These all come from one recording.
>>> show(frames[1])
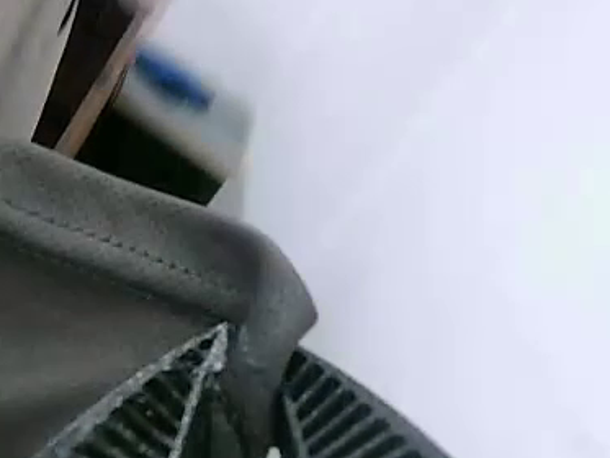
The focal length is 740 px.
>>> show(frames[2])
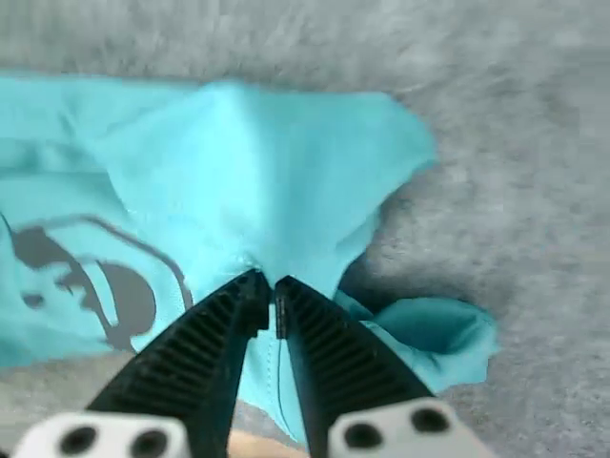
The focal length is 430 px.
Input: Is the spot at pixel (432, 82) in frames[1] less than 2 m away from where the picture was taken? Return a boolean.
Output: true
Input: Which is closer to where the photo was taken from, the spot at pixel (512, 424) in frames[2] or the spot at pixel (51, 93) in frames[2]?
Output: the spot at pixel (51, 93) in frames[2]
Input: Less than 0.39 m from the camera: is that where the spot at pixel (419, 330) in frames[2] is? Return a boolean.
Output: true
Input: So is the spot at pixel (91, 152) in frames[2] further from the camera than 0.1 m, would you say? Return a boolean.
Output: true
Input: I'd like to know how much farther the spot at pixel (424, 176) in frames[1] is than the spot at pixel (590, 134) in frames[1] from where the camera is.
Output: 0.171 m
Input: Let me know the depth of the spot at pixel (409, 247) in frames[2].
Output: 0.202 m
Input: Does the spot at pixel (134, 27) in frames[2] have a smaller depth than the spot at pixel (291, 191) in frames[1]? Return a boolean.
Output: true
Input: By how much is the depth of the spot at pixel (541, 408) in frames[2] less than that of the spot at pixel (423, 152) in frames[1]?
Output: 0.797 m
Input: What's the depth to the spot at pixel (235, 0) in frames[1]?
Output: 1.225 m
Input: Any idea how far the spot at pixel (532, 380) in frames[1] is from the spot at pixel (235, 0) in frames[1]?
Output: 0.792 m
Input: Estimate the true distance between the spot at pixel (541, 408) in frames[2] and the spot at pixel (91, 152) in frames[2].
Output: 0.269 m
